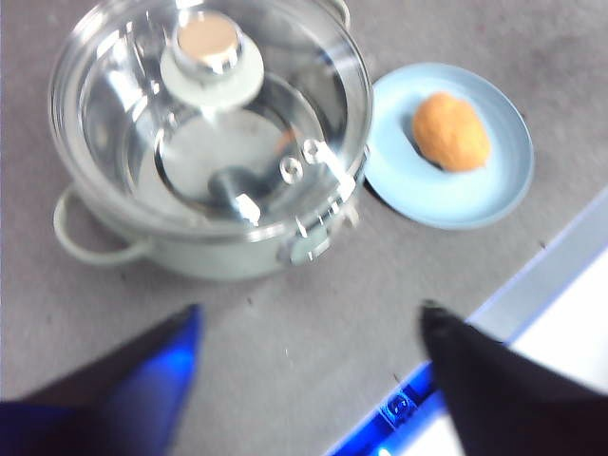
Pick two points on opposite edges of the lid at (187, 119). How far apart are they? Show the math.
Actual span ≈ 23.7 cm
Opposite edges: (51, 119), (370, 119)
Span in the image = 370 - 51 = 319 px
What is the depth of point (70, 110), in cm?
32.4
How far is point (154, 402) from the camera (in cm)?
9.9
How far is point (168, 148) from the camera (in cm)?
43.2
